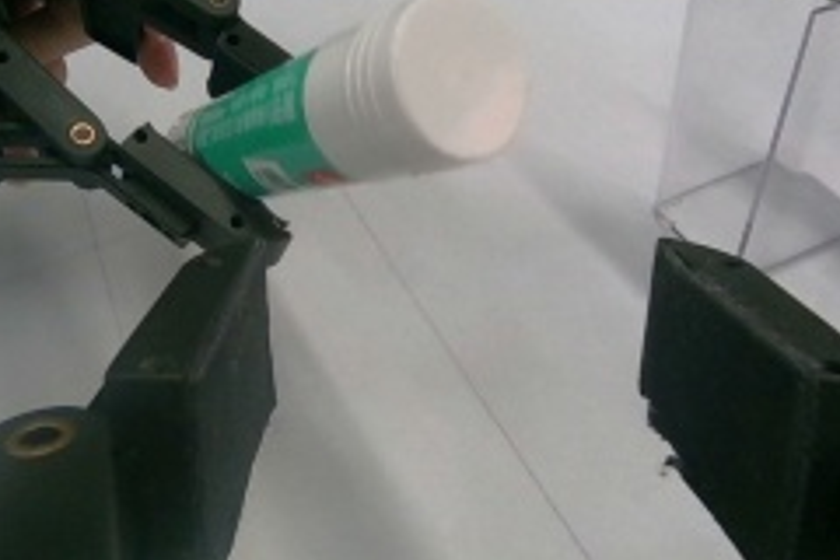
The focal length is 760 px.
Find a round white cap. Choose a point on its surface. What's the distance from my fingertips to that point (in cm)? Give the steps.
Where the fingertips would meet: pixel (450, 299), depth ≈ 11.2 cm
Round white cap: pixel (456, 75), depth ≈ 11.7 cm
Forward = object depth − fingertip depth = 11.7 − 11.2 = 0.5 cm
Right of the fingertips ≈ 0.1 cm
Down from the fingertips ≈ -3.4 cm
Straight-line distance = √(forward² + right² + down²) = √(0.5² + 0.1² + (-3.4)²) = 3.4 cm
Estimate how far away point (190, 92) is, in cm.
34.9
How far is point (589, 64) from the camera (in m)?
0.33
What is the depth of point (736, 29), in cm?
19.1
